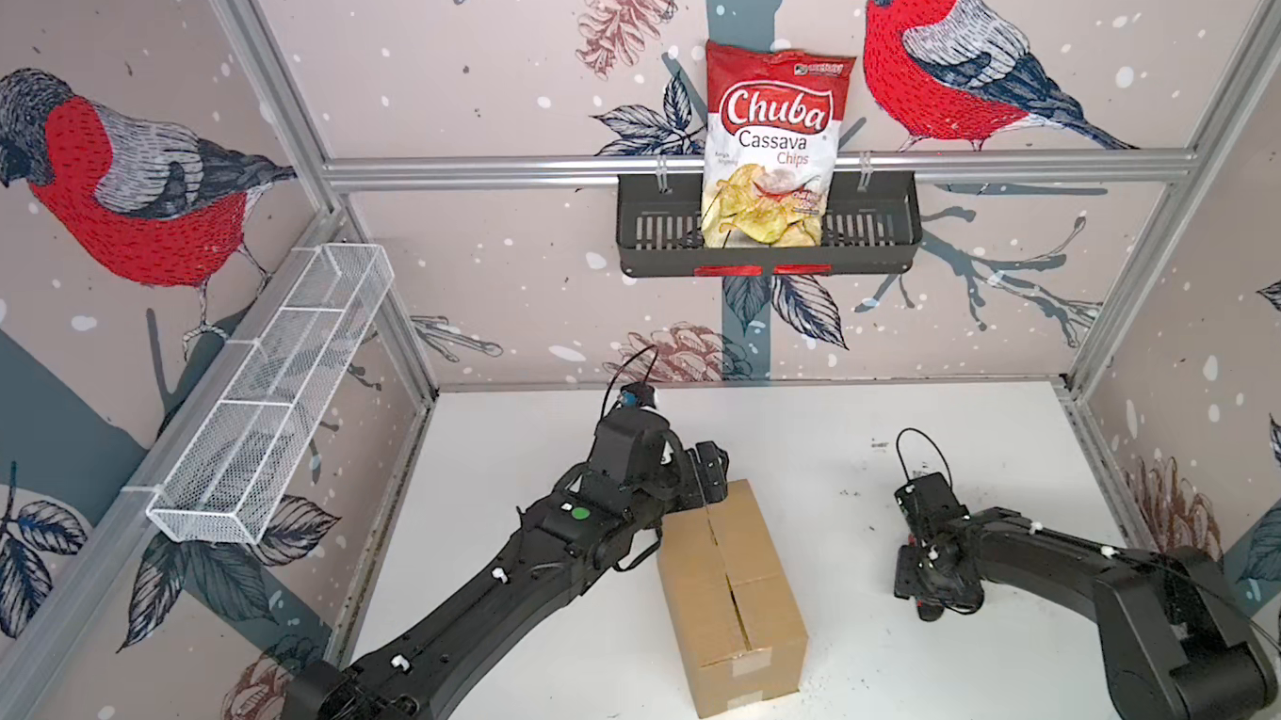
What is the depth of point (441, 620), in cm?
49.0
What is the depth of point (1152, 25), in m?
0.842
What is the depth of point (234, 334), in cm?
79.1
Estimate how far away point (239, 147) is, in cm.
81.8
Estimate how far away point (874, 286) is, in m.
1.153
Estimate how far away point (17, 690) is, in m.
0.518
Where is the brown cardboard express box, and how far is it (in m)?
(742, 630), 0.763 m
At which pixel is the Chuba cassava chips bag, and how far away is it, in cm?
(772, 114), 84.4 cm
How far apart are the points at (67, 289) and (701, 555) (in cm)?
66.3
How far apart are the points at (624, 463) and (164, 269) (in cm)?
54.0
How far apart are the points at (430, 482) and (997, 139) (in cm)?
100.3
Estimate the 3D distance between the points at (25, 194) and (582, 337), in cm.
72.2
